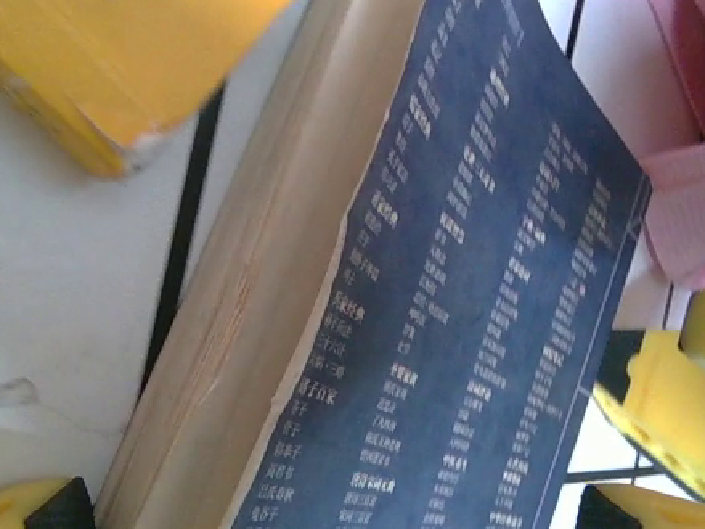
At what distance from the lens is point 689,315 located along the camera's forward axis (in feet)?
0.44

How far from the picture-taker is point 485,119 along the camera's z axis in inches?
5.04

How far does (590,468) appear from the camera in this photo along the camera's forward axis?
0.21 metres

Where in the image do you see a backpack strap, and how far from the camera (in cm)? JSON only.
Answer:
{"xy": [694, 206], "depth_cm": 21.4}

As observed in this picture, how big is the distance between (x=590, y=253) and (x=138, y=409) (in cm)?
12.5

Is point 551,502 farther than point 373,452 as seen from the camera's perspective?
Yes

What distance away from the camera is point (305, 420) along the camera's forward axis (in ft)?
0.34

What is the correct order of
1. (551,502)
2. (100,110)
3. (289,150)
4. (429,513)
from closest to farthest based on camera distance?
(100,110), (289,150), (429,513), (551,502)

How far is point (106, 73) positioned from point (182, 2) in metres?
0.01

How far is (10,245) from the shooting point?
8.2cm

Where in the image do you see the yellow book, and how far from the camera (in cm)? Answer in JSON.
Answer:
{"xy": [87, 5], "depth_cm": 7.3}

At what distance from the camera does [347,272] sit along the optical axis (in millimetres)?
105

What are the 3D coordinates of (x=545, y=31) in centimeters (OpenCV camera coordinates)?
(4.2, -5.1, 14.1)

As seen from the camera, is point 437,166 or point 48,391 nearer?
point 48,391

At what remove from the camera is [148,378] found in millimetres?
98

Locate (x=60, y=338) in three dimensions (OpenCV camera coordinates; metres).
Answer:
(-0.042, 0.010, 0.088)

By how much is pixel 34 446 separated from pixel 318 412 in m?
0.04

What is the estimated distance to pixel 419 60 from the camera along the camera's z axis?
0.11 metres
